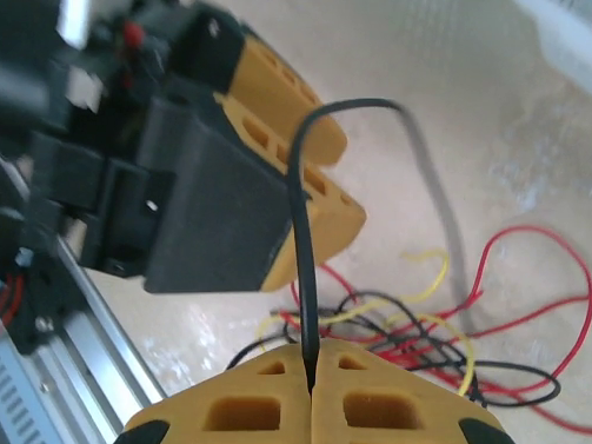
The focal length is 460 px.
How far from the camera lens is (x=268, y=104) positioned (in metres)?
0.19

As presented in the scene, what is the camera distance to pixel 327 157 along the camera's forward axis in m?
0.21

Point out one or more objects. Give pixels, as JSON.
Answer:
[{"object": "single black cable", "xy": [299, 249]}]

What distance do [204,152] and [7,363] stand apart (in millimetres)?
405

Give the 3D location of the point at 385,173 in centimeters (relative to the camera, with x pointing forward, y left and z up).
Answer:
(36.1, -7.0, 3.8)

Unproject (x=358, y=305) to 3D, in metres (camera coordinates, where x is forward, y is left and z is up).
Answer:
(0.347, -0.046, -0.062)

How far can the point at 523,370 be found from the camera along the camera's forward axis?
1.014ft

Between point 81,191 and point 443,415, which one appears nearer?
point 443,415

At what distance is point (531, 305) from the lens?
31.5 cm

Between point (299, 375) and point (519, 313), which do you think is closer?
point (299, 375)

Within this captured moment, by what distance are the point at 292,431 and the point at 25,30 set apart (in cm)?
13.4

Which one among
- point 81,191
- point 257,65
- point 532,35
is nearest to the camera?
point 81,191

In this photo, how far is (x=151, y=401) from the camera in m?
0.38

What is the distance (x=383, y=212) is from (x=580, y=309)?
0.15 m

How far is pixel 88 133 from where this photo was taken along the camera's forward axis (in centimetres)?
12.6

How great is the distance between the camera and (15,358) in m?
0.42

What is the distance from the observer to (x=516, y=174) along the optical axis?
1.095ft
